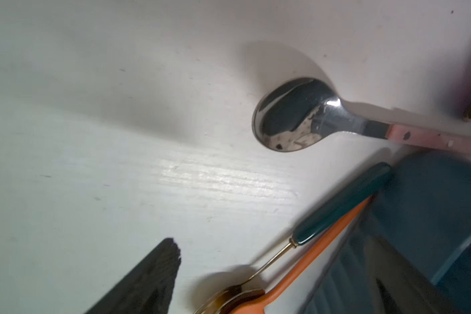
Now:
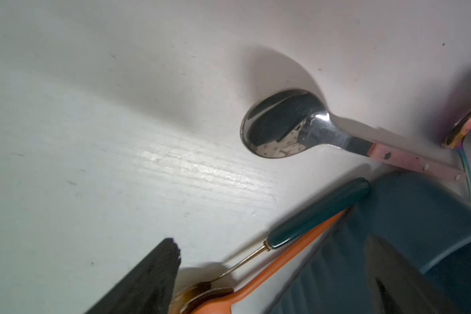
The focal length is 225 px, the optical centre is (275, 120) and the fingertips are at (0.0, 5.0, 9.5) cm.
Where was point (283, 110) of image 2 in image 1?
[292, 100]
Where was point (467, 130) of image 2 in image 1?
out of view
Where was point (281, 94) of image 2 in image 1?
[289, 83]
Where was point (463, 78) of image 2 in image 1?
out of view
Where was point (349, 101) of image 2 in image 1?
[359, 84]
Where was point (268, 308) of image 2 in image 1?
[302, 308]
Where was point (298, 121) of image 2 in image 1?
[309, 110]
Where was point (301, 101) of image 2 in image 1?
[310, 90]
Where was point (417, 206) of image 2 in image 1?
[446, 184]
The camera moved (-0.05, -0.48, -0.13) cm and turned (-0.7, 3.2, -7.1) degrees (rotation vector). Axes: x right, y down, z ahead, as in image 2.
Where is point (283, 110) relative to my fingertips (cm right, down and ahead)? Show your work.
In image 1: (292, 100)
Lens distortion: small
Without the rotation = (292, 100) rotated by (0.7, -3.2, 7.1) degrees = (282, 99)
Disparity in y = 99 − 110 = -11 px
Pixels from centre = 99 − 120 = -21 px
Depth = (focal length × move down − pixels from centre × move ahead) / disparity = (225 × (-0.48) − (-21) × (-0.13)) / (-11) = (-108 − 2.73) / (-11) = -110.73 / (-11) = 10.1 cm
Right of the camera = (x − centre x) × depth / focal length = (283 − 275) × 10.1 / 225 = 0.4 cm
Down from the camera = (y − centre y) × depth / focal length = (110 − 120) × 10.1 / 225 = -0.4 cm
Offset = (right, down, depth) − fingertips = (0.4, -0.4, 10.1) − (0.0, 5.0, 9.5) = (0.4, -5.4, 0.6) cm
If I closed now, would that point be between the fingertips? no
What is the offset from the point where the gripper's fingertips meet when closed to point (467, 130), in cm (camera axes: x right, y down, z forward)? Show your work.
In image 1: out of view, so can't triangulate
Estimated depth ≈ 16.6 cm
Right of the camera = (x − centre x) × depth / focal length = (467 − 275) × 16.6 / 225 = 14.2 cm
Down from the camera = (y − centre y) × depth / focal length = (130 − 120) × 16.6 / 225 = 0.7 cm
Offset = (right, down, depth) − fingertips = (14.2, 0.7, 16.6) − (0.0, 5.0, 9.5) = (14.2, -4.3, 7.1) cm
If I closed now, would that point be between the fingertips? no
